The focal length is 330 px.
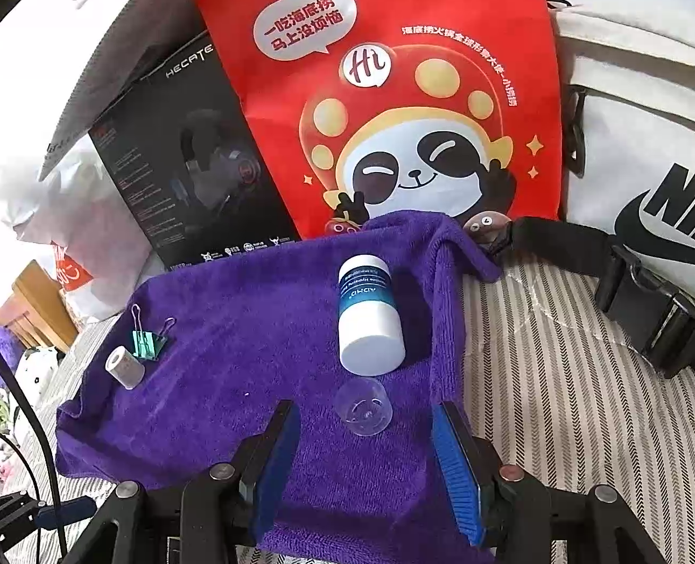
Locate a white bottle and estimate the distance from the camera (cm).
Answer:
(369, 316), 17.6 cm

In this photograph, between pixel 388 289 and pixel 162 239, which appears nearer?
pixel 388 289

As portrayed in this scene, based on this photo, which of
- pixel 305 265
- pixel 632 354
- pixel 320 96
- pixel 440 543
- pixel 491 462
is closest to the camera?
pixel 491 462

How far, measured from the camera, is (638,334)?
5.28 inches

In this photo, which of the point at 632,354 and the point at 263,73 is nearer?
the point at 632,354

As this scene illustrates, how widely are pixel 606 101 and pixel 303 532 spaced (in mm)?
289

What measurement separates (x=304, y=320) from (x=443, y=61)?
20.7cm

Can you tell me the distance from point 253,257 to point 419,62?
20.3 centimetres

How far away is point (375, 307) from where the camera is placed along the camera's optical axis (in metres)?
0.18

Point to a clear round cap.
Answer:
(364, 405)

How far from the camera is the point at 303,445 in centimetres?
16.3

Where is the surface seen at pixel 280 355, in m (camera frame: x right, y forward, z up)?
(-0.047, 0.223, -0.050)

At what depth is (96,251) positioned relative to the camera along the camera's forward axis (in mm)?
321

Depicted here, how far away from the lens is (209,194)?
0.30m

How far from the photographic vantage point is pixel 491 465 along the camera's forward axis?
0.213 ft

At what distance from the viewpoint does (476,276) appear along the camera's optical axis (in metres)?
0.22

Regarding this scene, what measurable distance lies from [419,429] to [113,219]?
40.4 centimetres

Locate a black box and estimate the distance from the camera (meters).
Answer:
(188, 169), 0.286 meters

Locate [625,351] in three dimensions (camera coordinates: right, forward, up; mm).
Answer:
(165, 142, -36)

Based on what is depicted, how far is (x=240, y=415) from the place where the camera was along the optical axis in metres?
0.19
